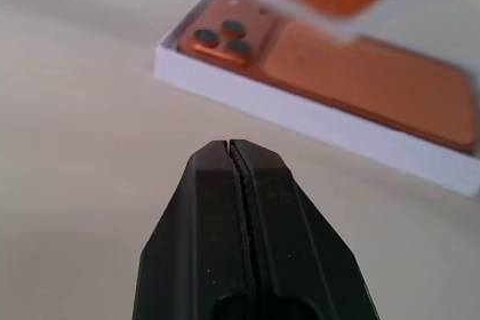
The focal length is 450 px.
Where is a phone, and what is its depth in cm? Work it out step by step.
Position in the image: (362, 64)
Edges: (197, 18), (479, 116)
Span in pixels = sqrt((479 - 197)^2 + (116 - 18)^2) = 299 px
Actual span: about 15.5 cm
Distance from the camera = focal length * actual span / span in pixels = 450 * 15.5 / 299 = 23.3 cm
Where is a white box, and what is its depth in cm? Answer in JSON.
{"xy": [462, 173], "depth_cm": 20.5}
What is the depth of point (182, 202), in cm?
7.3
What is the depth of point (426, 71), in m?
0.25
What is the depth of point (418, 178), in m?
0.21
